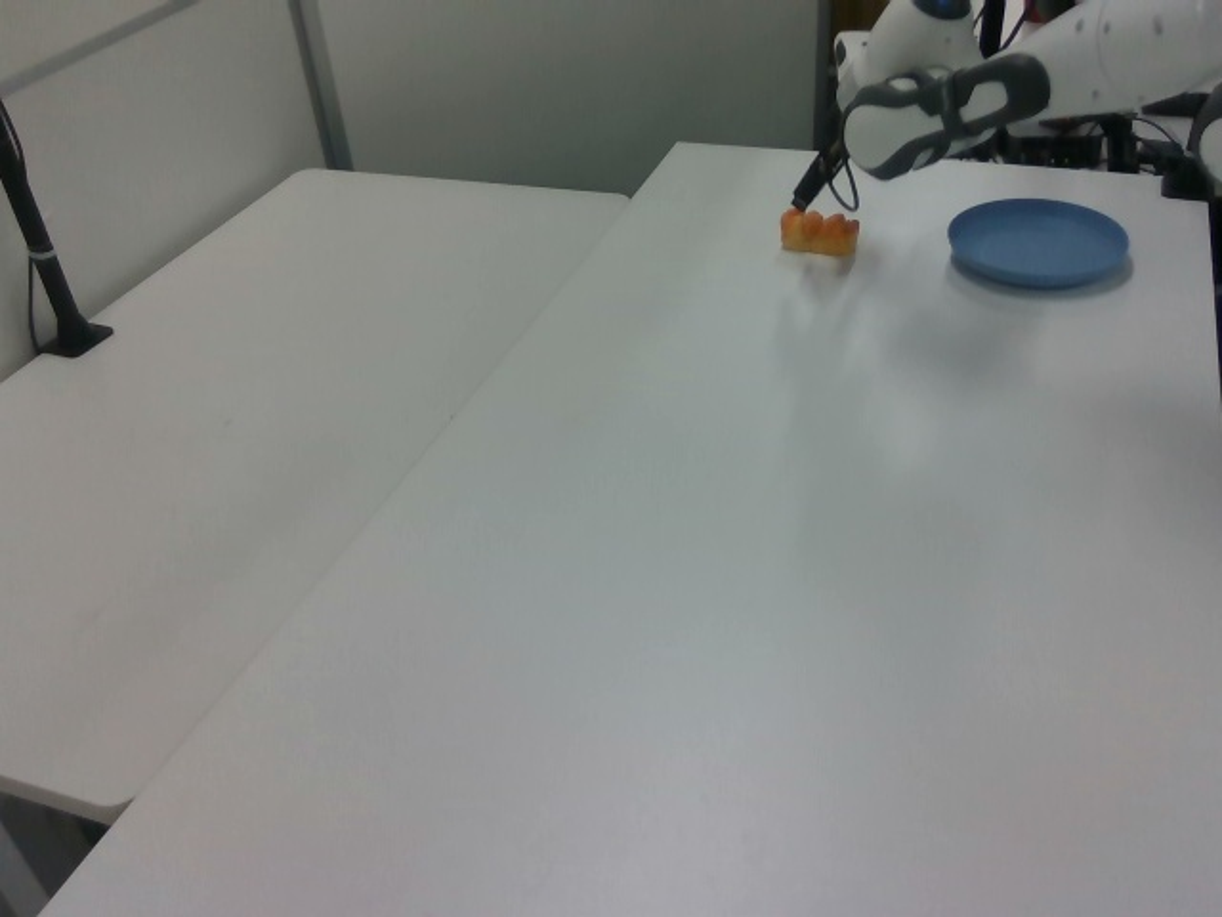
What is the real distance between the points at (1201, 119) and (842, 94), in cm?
49.7
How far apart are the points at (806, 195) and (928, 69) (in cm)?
24.6
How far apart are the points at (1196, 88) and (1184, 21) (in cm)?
7.9
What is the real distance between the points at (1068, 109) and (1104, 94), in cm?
3.7
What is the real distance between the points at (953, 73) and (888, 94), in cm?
8.8
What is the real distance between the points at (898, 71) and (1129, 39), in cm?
32.1
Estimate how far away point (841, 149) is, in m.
1.431
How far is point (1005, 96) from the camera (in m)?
1.097
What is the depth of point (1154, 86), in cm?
101.4
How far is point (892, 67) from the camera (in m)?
1.286
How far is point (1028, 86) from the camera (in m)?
1.078
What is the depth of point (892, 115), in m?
1.203
